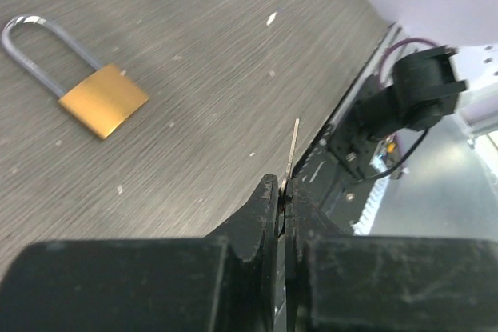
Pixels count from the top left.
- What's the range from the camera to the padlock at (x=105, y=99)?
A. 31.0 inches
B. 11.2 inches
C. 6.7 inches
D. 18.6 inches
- B.
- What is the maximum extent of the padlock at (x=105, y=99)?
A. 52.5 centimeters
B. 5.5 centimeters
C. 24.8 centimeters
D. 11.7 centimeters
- D.
